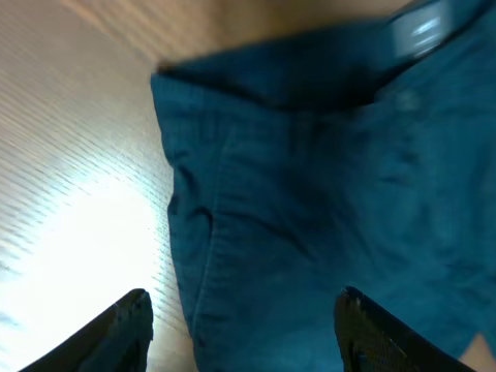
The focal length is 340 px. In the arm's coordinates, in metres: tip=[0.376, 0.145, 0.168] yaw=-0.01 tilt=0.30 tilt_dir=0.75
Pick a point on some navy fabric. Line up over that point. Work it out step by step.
Navy fabric: at (373, 179)
Spot straight below the gripper: (194, 174)
Error right in the image ~ 0.158 m
Error up in the image ~ -0.009 m
Image right, in the arm's axes = (cos(yaw), sin(yaw)) = (cos(-0.01), sin(-0.01)) = (1.000, -0.010)
Image up, in the arm's axes = (-sin(yaw), cos(yaw)) = (0.010, 1.000)
Move = error right * image right + error up * image up = 0.158 * (1.000, -0.010) + (-0.009) * (0.010, 1.000) = (0.158, -0.011) m
Target = tip + move = (0.376, 0.145) + (0.158, -0.011) = (0.534, 0.134) m
Length of the move = sqrt(0.158**2 + (-0.011)**2) = 0.158 m
Lined up to begin with (within 0.02 m)? 0.158 >= 0.02, so no
